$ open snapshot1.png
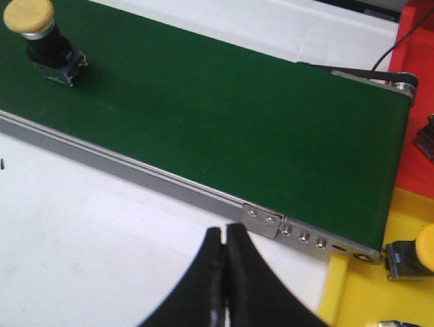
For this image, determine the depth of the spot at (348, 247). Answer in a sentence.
I'd estimate 28.6 centimetres.
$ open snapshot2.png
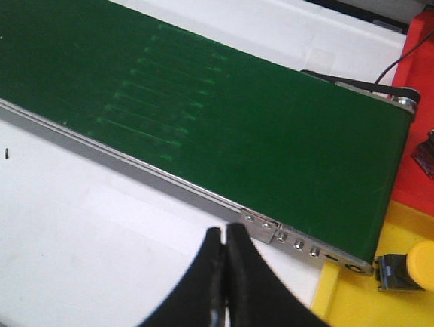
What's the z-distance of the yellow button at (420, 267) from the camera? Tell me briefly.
27.6 centimetres or so.
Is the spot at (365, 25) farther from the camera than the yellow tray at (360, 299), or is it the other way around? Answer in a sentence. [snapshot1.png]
The spot at (365, 25) is farther.
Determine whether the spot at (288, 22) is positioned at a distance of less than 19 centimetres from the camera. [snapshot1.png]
no
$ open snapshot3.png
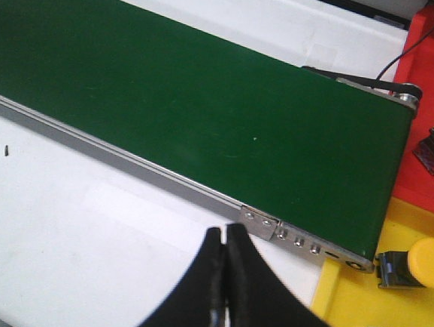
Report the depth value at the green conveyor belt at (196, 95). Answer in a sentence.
It's roughly 34.5 centimetres from the lens.
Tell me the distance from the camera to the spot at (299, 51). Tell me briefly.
Around 44.8 centimetres.
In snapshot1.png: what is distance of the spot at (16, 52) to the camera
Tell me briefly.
Depth: 37.0 centimetres.
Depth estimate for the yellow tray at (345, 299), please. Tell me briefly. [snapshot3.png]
33.8 centimetres.
